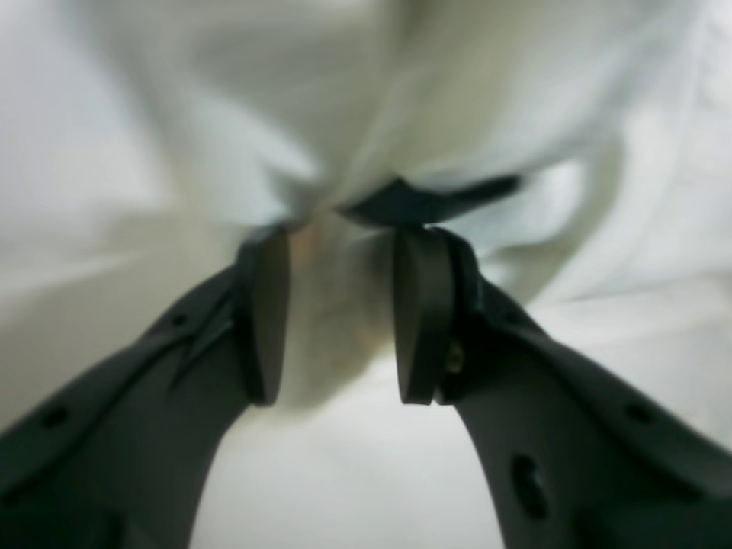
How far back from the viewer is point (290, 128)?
0.386 ft

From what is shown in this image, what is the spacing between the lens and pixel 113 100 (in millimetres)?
115

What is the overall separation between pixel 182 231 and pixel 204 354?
0.053 metres

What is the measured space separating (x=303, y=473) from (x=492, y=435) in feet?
0.251

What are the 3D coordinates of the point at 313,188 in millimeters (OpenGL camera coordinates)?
(-15, 25, -119)

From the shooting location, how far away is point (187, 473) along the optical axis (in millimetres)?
78

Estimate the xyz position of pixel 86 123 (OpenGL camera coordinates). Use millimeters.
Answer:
(-82, 44, -119)

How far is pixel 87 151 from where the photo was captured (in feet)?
0.392

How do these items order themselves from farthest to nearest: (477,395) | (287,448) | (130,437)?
(287,448)
(477,395)
(130,437)

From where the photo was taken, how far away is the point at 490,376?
0.085 meters

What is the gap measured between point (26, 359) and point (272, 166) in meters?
0.095

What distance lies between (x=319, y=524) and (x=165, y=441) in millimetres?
90

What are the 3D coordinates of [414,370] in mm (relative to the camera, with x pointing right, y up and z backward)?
(11, -21, -91)

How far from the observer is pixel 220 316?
8.7 centimetres

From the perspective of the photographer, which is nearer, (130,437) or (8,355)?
(130,437)

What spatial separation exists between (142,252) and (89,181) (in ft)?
0.089

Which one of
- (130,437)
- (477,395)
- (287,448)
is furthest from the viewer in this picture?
(287,448)

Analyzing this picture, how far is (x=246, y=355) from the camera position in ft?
0.300

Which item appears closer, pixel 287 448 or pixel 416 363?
pixel 416 363

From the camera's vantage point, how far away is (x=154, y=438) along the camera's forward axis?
0.068 meters

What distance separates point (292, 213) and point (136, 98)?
0.054 metres

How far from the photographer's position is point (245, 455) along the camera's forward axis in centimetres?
13.4

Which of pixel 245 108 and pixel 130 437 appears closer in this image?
pixel 130 437
